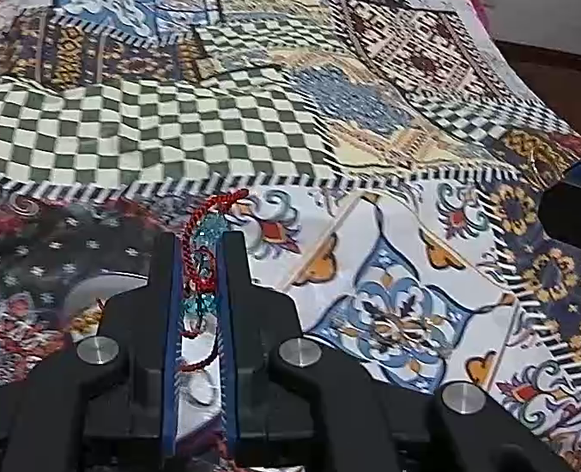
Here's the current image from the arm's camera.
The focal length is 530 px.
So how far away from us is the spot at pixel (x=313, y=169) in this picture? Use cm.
36.2 cm.
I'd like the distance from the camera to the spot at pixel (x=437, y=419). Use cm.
7.5 cm.
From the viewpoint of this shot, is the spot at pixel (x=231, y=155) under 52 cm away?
Yes.
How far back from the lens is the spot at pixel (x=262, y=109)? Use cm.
38.9 cm.
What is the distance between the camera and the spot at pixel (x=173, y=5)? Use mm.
603 mm.
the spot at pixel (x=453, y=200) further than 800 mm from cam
No.
